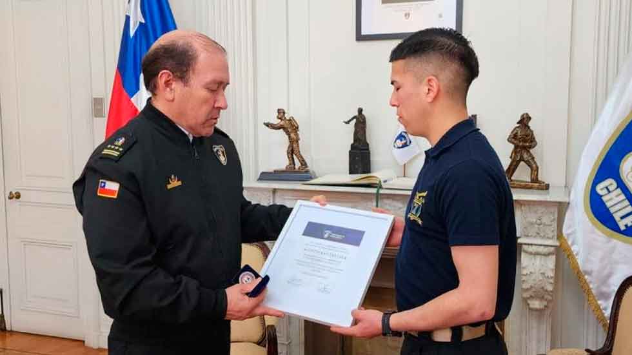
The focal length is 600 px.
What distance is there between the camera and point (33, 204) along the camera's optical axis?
395cm

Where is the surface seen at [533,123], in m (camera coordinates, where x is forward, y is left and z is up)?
(2.91, -1.06, 0.26)

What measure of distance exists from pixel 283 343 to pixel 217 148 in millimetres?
1800

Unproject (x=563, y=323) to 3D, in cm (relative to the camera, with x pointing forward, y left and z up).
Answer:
(296, -123, -72)

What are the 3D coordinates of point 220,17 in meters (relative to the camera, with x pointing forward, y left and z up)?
(3.30, 0.53, 0.88)

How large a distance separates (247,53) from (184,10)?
1.68 ft

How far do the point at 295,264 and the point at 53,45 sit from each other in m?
2.83

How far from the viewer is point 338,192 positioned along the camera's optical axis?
2.97 m

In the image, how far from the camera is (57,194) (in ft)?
12.7

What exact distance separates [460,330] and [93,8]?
10.0 ft

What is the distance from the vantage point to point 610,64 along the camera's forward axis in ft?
9.04

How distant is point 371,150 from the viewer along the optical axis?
3.21 metres

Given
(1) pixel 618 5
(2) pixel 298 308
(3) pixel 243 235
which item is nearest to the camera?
(2) pixel 298 308

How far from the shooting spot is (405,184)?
2.84 metres

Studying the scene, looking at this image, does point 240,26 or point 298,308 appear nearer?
point 298,308

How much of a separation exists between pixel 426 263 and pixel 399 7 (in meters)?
1.95

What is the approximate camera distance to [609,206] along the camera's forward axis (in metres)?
2.50

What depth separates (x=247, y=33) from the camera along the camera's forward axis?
3258 millimetres

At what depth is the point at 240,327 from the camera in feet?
9.06

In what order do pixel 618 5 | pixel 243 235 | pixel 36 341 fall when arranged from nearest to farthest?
pixel 243 235 < pixel 618 5 < pixel 36 341

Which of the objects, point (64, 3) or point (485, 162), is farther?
point (64, 3)

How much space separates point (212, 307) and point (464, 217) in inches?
26.3
